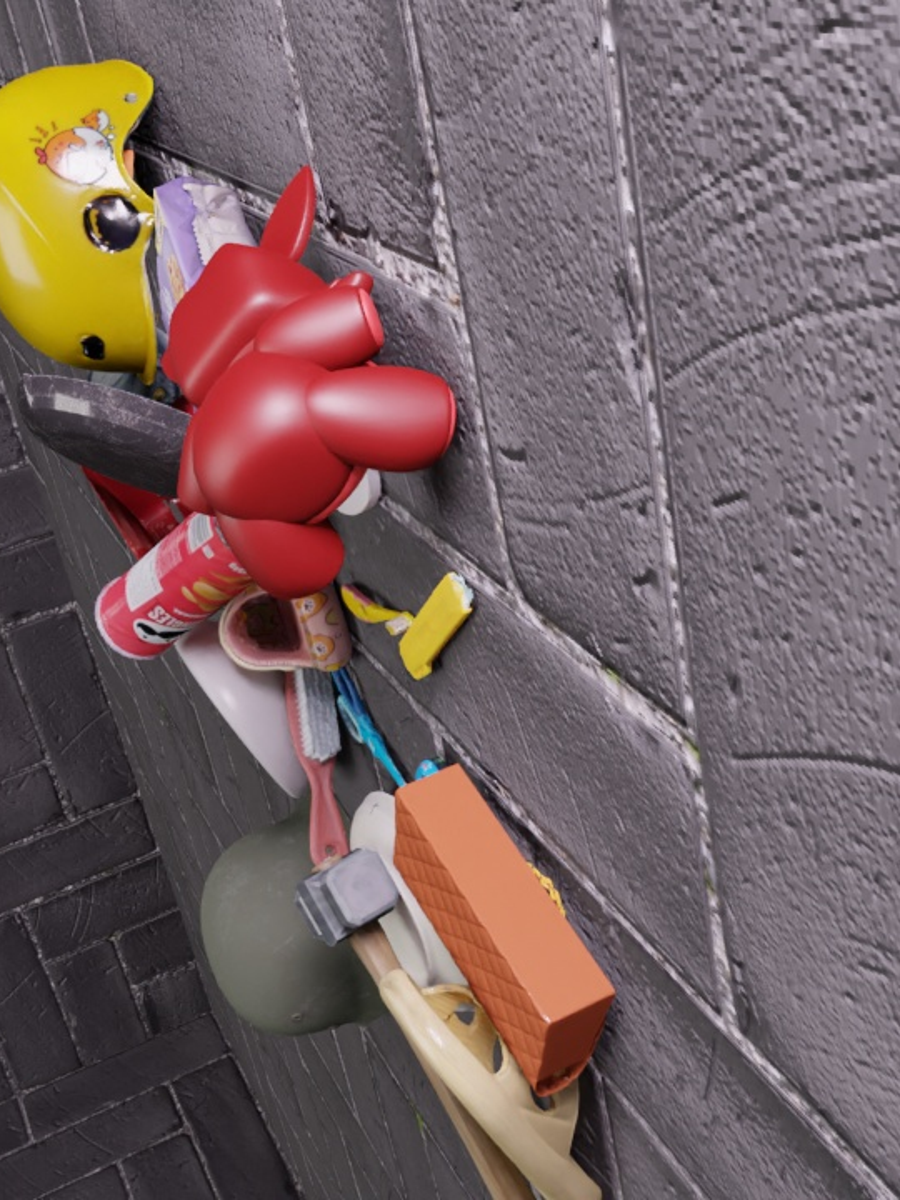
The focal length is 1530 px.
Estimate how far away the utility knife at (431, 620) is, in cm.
90.7
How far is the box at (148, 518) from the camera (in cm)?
132.9
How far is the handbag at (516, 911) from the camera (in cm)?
91.9
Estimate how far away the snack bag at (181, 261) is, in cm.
104.6
